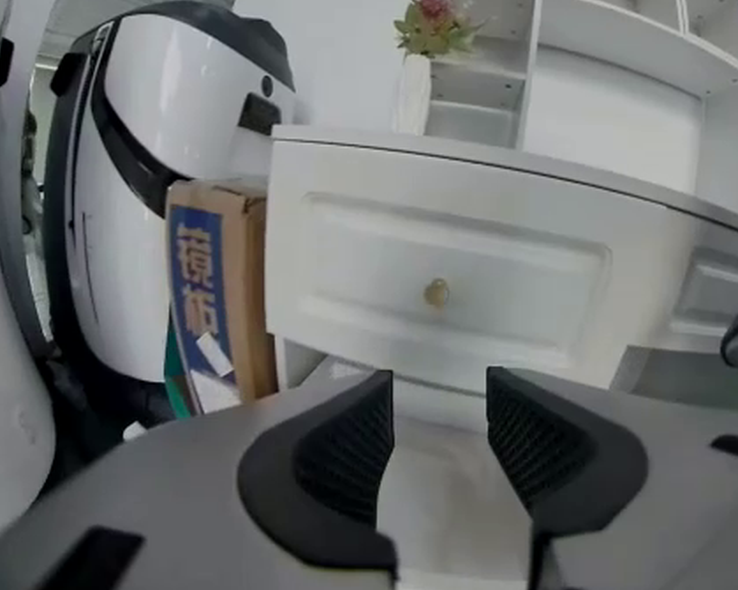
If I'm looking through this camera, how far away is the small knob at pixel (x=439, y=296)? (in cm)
~22.9 cm
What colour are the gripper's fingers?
Black
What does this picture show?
A gripper with two black fingers faces a piece of white furniture with a drawer, next to a cardboard box and some large white and black equipment.
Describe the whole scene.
A two-fingered gripper points toward a white cabinet with a panelled drawer and a round knob. A white vase of flowers stands on top, in front of white shelving. To the left are a cardboard box with a blue printed panel and a large, glossy white and black object.
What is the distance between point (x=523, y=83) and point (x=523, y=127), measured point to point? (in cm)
~10.3 cm
